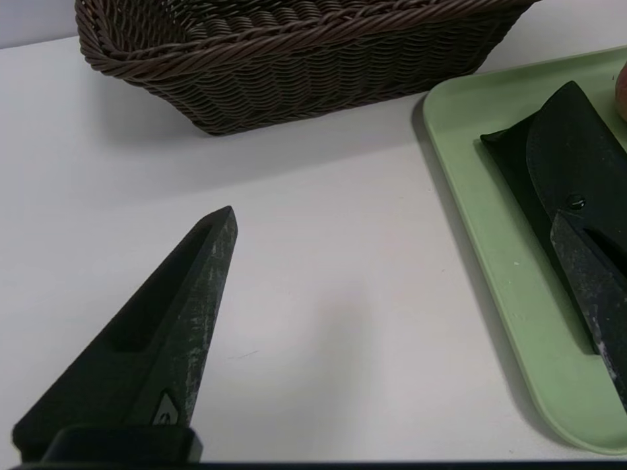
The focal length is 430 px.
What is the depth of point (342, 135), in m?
0.327
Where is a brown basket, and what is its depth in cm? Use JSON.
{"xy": [281, 54], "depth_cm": 24.6}
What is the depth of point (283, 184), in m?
0.308
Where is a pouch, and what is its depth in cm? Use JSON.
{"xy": [604, 192], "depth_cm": 24.7}
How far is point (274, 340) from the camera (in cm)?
25.3
